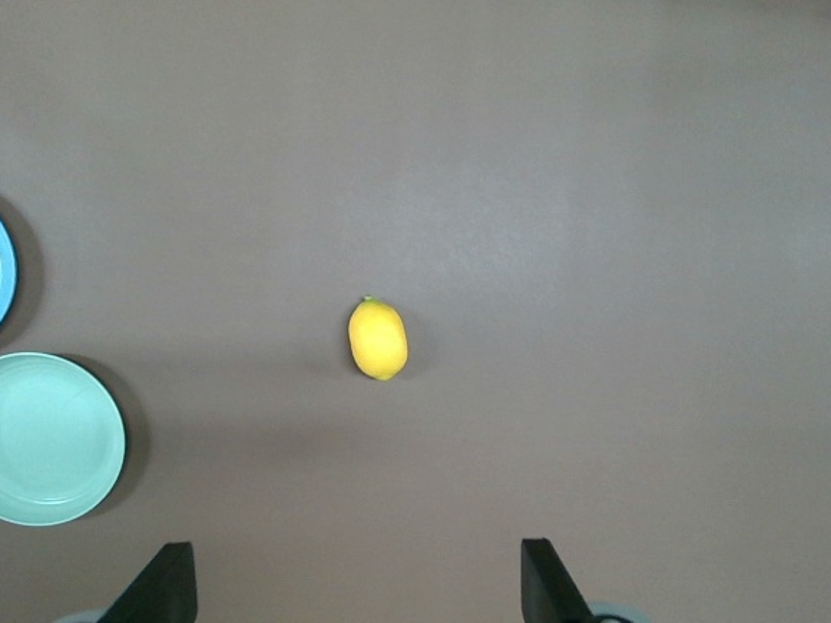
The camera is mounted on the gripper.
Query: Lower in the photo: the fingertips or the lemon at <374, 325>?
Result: The fingertips are lower in the photo.
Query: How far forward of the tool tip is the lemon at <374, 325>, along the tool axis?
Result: 0.422 m more.
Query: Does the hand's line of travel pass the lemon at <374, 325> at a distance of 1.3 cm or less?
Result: nope
